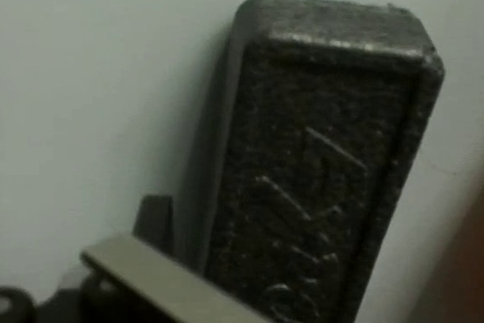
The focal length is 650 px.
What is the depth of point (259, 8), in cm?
16.5
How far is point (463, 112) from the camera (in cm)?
19.7
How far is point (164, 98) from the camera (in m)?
0.192
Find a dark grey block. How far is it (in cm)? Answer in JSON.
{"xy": [335, 70], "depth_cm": 15.8}
